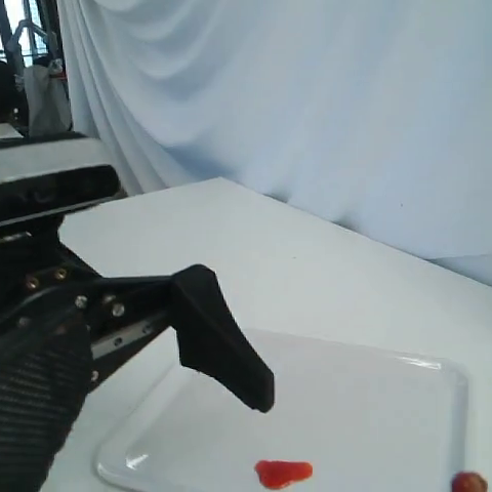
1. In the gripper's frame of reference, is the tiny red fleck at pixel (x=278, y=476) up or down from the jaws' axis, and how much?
8.5 in down
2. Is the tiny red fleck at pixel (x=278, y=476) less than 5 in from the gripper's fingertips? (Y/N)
N
